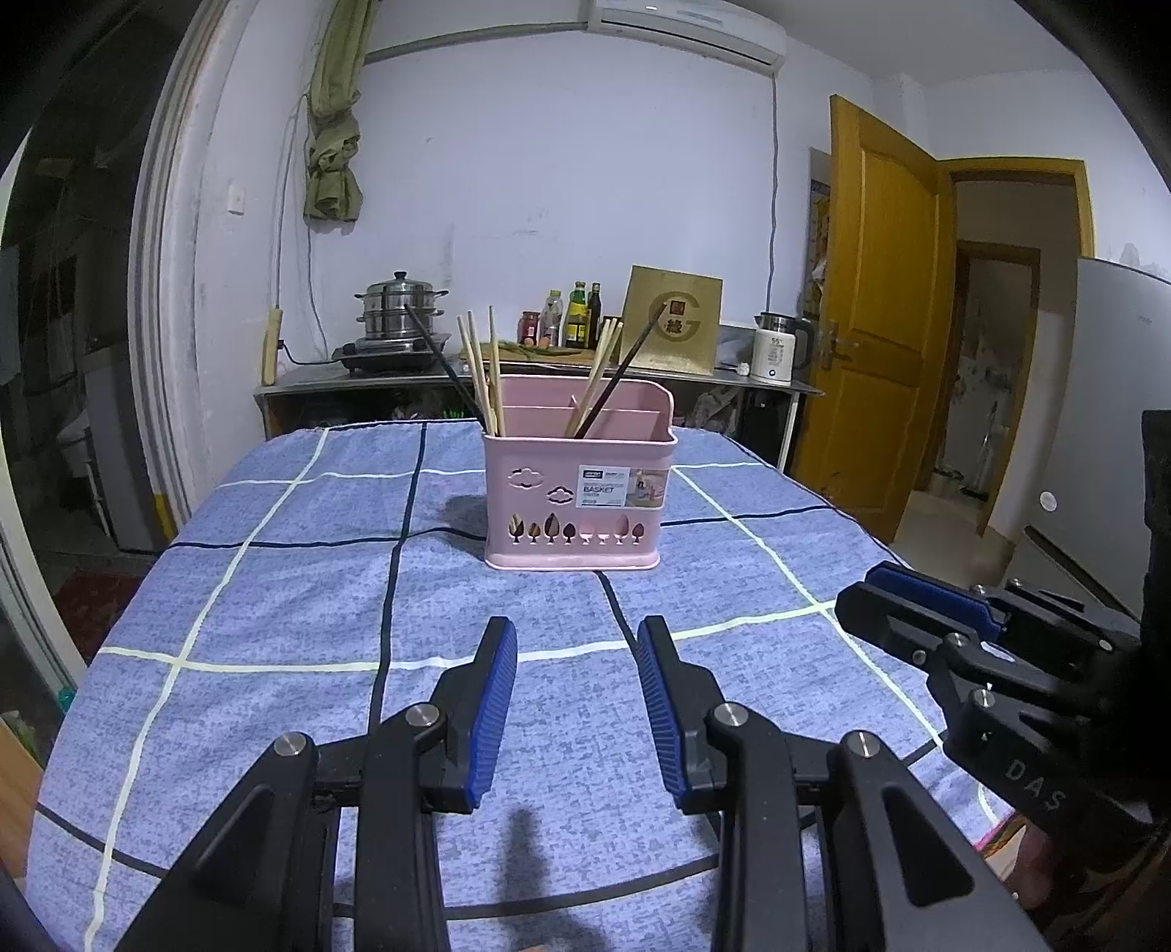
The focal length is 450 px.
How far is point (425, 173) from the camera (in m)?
1.257
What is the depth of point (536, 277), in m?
1.517
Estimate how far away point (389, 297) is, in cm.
118.3
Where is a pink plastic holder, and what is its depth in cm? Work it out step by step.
Position in the image: (567, 504)
Opposite edges: (486, 472), (669, 472)
Span in the image = 669 - 486 = 183 px
Real span ≈ 13.8 cm
Depth = focal length × real span / span in the image = 450 × 13.8 / 183 = 33.9 cm
